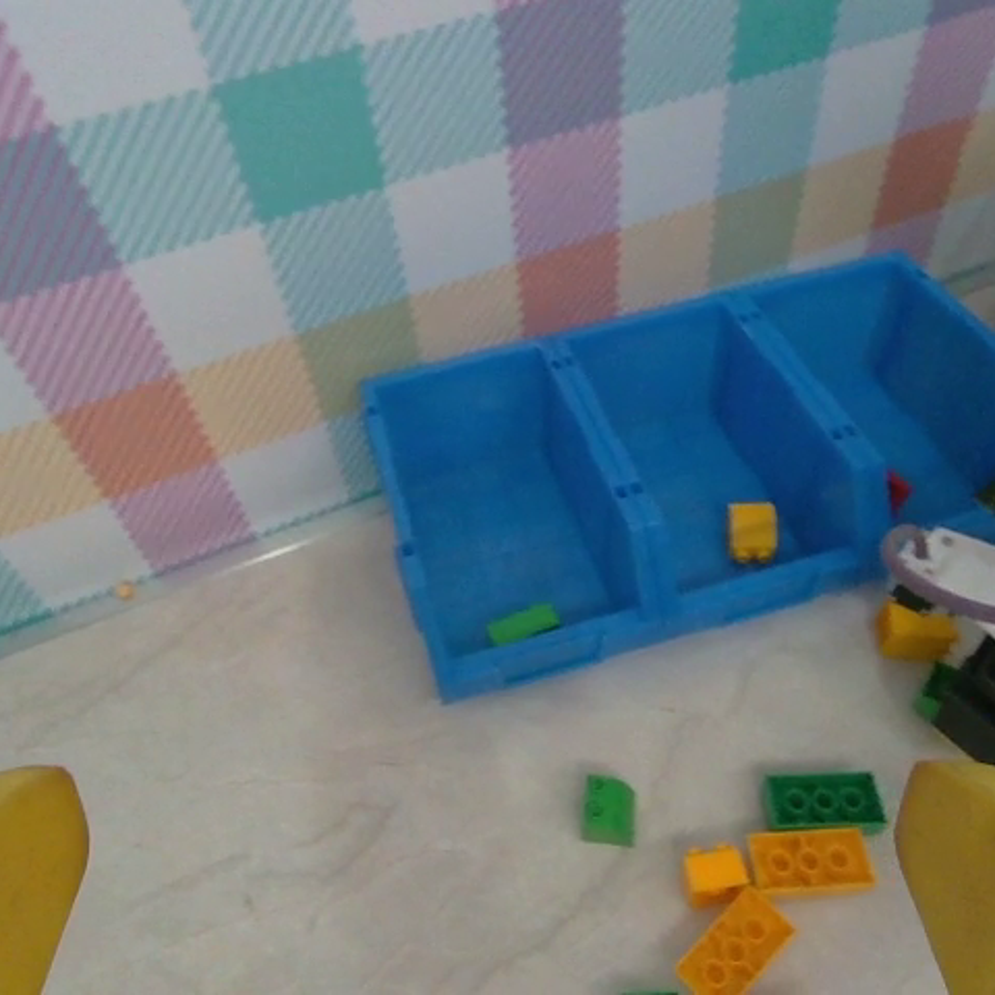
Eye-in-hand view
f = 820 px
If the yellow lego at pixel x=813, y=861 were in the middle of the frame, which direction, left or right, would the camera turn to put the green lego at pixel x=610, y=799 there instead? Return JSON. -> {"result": "left"}
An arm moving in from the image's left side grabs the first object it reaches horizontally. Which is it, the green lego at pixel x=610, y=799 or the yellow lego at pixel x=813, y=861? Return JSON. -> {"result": "the green lego"}
